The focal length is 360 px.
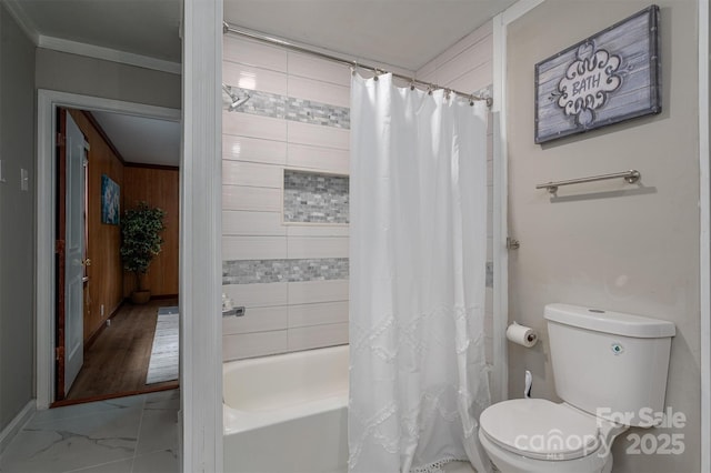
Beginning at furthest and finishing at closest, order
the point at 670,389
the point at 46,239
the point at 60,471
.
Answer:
the point at 46,239 → the point at 60,471 → the point at 670,389

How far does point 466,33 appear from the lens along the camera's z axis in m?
2.26

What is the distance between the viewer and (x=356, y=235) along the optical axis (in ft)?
5.48

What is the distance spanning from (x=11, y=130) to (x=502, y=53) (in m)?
2.83

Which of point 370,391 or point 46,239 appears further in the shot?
point 46,239

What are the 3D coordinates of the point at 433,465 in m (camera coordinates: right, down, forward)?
(0.39, 1.14, 1.78)

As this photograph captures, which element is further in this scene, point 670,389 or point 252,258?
point 252,258

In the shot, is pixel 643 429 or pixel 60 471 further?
pixel 60 471

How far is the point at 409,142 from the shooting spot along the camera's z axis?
178 cm

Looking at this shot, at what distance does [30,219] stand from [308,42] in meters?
2.12

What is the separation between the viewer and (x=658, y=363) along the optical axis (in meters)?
1.31

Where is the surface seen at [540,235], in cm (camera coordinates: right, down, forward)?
(95, 0, 183)

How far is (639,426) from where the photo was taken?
1340 mm

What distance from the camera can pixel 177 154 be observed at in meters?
5.75

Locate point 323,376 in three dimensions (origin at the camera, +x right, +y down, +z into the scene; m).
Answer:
(-0.21, 0.93, 2.37)

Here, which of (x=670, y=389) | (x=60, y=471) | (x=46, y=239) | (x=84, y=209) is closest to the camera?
(x=670, y=389)

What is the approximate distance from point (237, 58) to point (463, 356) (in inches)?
84.5

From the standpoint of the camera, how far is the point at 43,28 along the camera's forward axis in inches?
88.3

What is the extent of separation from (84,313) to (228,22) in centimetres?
305

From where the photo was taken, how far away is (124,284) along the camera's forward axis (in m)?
5.95

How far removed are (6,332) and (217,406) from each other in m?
1.87

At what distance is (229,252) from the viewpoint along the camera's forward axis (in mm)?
2156

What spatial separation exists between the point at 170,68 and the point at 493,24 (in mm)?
2223
